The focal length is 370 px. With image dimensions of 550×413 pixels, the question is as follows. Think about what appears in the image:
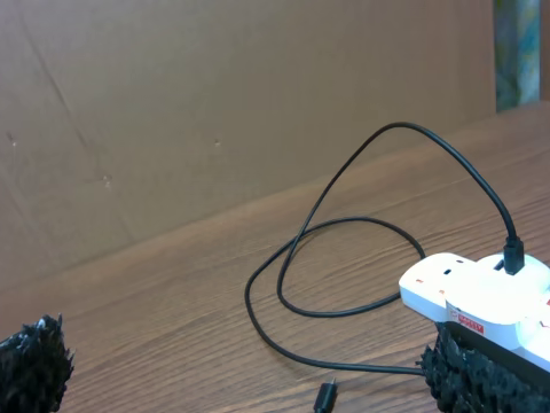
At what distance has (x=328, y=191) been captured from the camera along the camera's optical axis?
1.803 ft

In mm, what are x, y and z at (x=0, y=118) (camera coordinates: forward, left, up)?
(532, 413, 132)

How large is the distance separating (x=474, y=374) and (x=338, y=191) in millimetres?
507

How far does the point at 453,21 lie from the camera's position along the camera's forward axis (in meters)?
0.592

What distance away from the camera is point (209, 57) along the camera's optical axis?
552 millimetres

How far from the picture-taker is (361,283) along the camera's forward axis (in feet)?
1.255

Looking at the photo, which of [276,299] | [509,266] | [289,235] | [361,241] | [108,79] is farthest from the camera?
[108,79]

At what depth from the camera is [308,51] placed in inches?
22.53

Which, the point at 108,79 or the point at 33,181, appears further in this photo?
the point at 33,181

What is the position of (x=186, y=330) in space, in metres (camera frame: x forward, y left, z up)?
(0.396, 0.096, -0.134)

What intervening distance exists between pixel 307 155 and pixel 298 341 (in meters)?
0.364

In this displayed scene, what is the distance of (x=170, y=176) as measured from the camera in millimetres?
608

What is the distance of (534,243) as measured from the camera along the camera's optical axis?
1.189 feet

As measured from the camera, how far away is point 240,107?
1.924ft

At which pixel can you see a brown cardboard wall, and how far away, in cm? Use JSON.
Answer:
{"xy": [179, 103], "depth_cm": 56.8}

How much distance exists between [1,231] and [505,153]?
78.9cm

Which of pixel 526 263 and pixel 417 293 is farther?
pixel 417 293

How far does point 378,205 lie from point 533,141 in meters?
0.241
